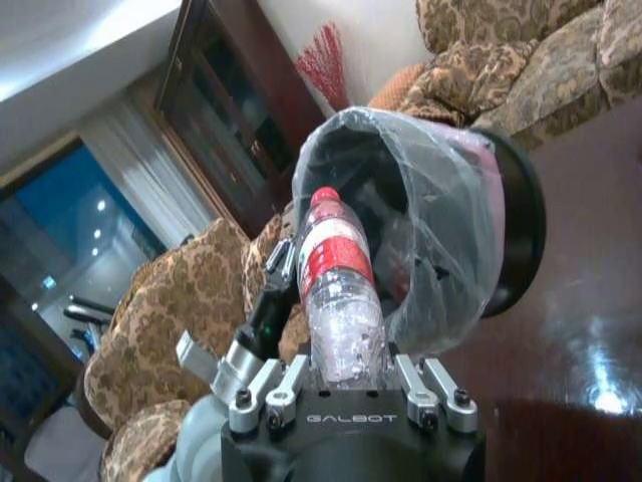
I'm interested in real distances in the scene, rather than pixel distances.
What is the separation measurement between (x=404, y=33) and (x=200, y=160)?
7.976ft

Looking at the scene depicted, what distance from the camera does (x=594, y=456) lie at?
1.204 ft

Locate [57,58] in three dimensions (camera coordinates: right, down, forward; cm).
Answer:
(-193.8, -102.4, 236.6)

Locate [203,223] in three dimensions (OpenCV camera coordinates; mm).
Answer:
(-1431, -204, 3874)

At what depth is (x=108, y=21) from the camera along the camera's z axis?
261.4 cm

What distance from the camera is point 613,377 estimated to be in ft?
1.332

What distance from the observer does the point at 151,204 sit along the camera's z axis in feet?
11.719

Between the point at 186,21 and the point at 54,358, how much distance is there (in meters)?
2.487

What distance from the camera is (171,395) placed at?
159.2 centimetres

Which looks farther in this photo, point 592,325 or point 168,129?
point 168,129

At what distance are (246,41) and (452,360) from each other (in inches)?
100.27

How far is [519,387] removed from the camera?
0.483 metres

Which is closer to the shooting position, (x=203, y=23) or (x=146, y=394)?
(x=146, y=394)

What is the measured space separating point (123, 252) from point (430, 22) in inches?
127.88

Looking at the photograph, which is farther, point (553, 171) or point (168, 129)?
point (168, 129)

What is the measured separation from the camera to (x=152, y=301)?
1664 millimetres

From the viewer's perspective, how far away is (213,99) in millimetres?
2985
